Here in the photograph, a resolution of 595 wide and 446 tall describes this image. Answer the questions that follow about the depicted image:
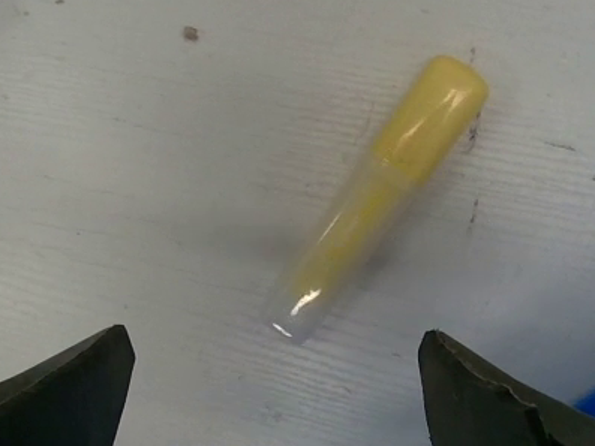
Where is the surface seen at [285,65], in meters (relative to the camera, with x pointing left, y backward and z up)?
(0.004, -0.225, 0.058)

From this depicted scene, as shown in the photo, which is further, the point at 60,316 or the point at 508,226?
the point at 60,316

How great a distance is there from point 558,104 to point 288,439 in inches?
6.56

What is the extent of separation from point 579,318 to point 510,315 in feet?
0.082

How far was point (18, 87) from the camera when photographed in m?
0.245

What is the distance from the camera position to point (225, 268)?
238mm

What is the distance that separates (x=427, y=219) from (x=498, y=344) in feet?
0.183

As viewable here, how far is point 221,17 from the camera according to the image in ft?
0.747

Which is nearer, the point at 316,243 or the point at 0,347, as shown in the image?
the point at 316,243

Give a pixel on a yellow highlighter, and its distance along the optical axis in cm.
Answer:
[381,196], 20.8 cm

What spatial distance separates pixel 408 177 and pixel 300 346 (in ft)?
0.267

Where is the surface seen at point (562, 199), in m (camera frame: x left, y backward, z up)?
(-0.096, -0.213, 0.008)

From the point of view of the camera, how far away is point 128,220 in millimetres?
243

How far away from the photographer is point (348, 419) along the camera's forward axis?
23.5 cm

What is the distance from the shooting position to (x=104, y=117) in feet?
0.786

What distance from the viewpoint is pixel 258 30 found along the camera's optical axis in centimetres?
22.6

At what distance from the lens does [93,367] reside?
12.0cm

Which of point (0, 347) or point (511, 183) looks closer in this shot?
point (511, 183)
